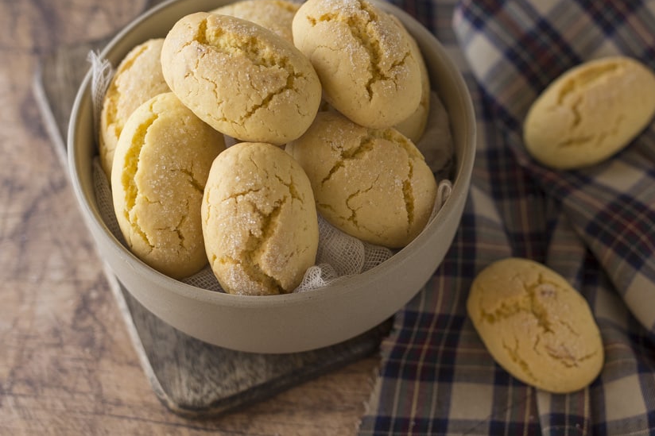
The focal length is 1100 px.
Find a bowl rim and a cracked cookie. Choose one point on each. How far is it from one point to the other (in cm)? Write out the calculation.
Bowl rim: at (283, 298), depth ≈ 44.6 cm
Cracked cookie: at (163, 184), depth ≈ 45.0 cm
Difference in the image plane ≈ 6.8 cm
Depth difference = 45.0 - 44.6 = 0.4 cm
Straight-line distance = √(difference in the image plane² + depth difference²) = √(6.8² + 0.4²) = 6.8 cm
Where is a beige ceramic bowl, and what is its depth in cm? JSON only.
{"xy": [290, 309], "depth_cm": 45.3}
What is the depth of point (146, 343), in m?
0.523
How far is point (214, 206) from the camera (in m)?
0.440
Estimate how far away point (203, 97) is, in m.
0.436
